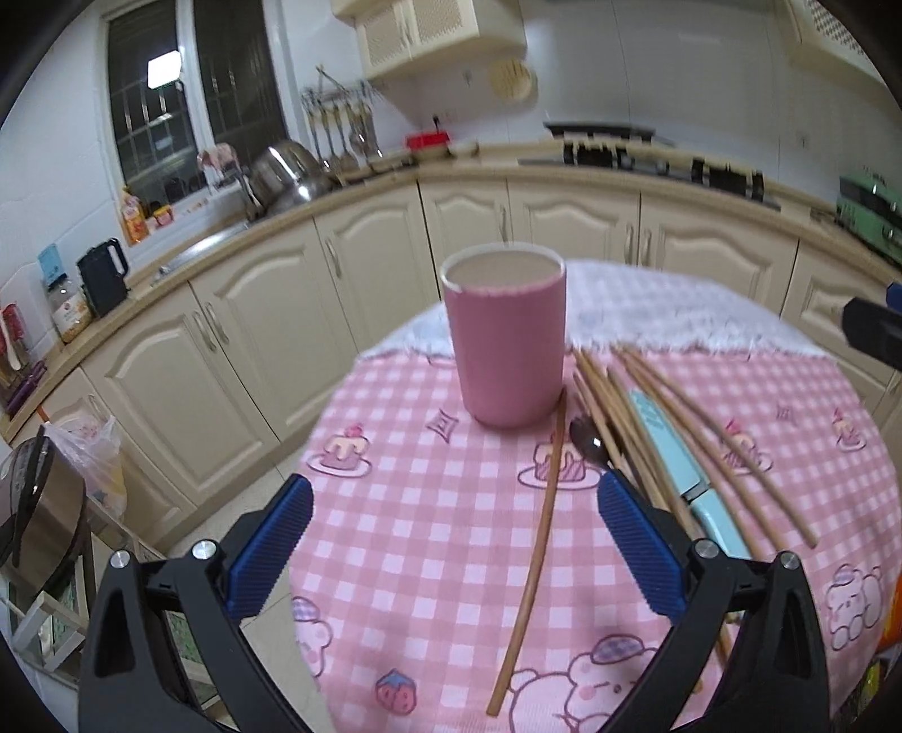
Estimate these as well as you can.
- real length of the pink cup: 135mm
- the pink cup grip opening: 74mm
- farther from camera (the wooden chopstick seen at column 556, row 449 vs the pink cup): The wooden chopstick
